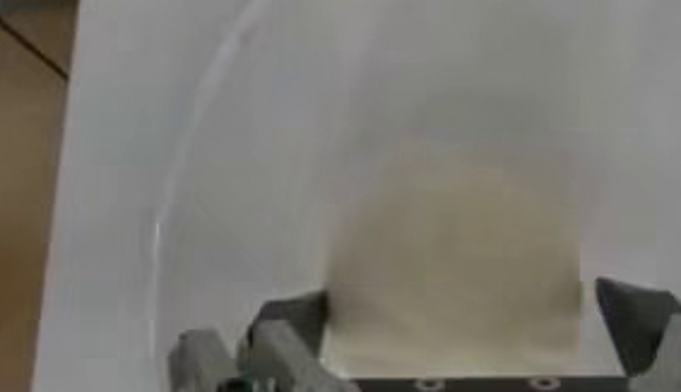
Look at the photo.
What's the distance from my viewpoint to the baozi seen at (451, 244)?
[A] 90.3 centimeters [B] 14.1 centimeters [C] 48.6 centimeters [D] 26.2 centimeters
D
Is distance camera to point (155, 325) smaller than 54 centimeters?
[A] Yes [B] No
A
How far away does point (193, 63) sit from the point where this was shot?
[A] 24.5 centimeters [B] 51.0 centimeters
A
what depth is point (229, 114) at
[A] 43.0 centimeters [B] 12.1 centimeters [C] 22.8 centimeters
C
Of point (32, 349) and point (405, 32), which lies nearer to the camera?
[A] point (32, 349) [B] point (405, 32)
B
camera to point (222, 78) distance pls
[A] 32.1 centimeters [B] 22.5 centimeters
B
